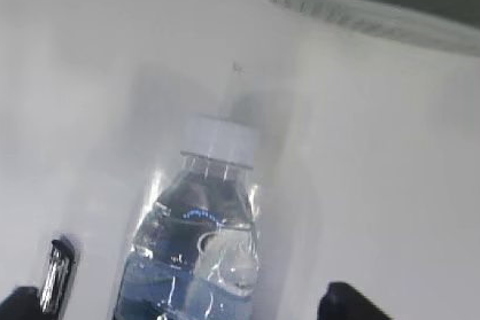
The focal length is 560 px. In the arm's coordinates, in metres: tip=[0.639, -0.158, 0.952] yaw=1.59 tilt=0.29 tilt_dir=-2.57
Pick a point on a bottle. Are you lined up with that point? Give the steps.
Bottle: pixel (192, 266)
Where the gripper would land: (213, 195)
Gap right in the image ≈ -0.008 m
Gap up in the image ≈ -0.027 m
Image right, in the arm's axes = (cos(yaw), sin(yaw)) = (cos(1.59), sin(1.59)) = (-0.019, 1.000)
Image up, in the arm's axes = (-sin(yaw), cos(yaw)) = (-1.000, -0.019)
Move = gap right × image right + gap up × image up = -0.008 × (-0.019, 1.000) + (-0.027) × (-1.000, -0.019) = (0.027, -0.007) m
Goal = tip + move = (0.639, -0.158) + (0.027, -0.007) = (0.666, -0.165) m
Length of the move = √(0.027² + (-0.007)²) = 0.028 m
Lined up (within 0.02 m)? 0.028 ≥ 0.02, so no
